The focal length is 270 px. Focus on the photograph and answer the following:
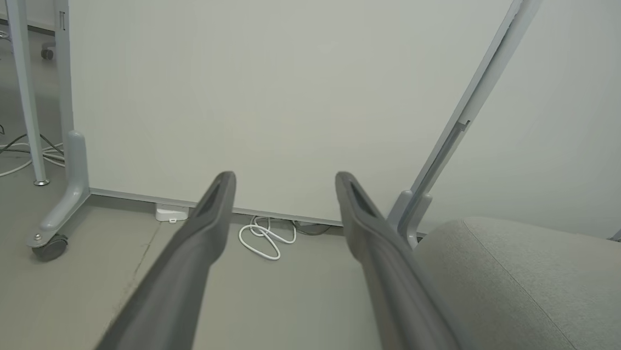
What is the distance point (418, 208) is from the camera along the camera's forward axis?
0.944 meters

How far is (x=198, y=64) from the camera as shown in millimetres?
588

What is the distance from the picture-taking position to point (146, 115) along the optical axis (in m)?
0.626

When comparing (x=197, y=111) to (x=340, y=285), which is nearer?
(x=197, y=111)

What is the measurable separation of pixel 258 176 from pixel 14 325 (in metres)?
0.587

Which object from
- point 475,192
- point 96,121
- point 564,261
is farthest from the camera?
point 475,192

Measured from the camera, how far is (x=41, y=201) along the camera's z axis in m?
0.699

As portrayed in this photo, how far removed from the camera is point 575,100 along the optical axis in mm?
817

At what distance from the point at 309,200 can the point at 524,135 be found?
2.315 ft

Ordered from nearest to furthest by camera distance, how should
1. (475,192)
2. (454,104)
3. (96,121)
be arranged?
(96,121) → (454,104) → (475,192)

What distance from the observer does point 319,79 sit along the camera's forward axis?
0.656m

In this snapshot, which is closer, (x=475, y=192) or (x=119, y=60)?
(x=119, y=60)

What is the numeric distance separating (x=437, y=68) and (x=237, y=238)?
736mm

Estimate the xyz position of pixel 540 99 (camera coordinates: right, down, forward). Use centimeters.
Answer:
(68.0, -22.4, 79.6)

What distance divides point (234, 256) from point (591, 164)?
1.280m

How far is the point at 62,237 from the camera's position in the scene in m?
0.591

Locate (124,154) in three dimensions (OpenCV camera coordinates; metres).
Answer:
(-0.485, -0.053, 0.669)

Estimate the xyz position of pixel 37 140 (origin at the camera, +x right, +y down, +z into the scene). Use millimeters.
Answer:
(-779, -95, 696)

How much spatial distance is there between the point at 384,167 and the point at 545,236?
400mm

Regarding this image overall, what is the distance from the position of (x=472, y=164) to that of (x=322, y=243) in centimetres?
54.9

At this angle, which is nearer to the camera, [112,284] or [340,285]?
[112,284]

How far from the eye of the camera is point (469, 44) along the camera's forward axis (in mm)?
677

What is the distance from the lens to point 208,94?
0.627m
